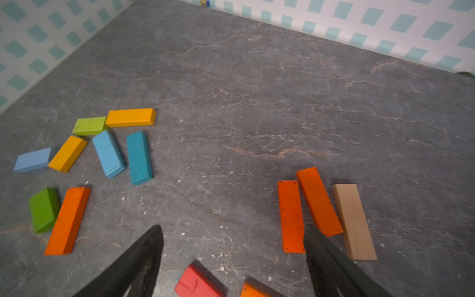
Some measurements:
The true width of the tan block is 0.035 meters.
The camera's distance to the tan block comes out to 0.230 meters.
